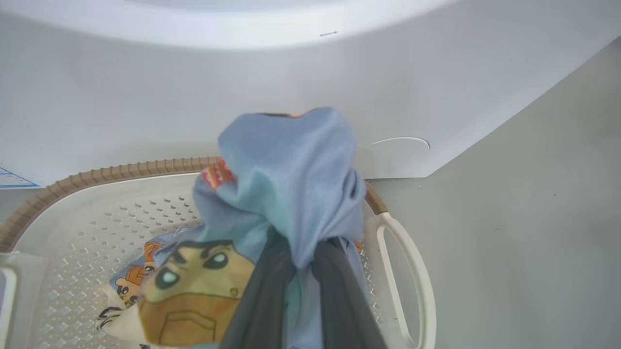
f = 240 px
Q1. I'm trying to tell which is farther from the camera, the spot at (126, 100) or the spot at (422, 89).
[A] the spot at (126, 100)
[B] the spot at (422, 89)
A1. B

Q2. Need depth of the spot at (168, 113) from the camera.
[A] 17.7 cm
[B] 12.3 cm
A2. A

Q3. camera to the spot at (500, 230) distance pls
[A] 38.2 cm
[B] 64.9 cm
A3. A

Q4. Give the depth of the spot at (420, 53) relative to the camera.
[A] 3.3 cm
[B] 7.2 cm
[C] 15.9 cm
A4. C

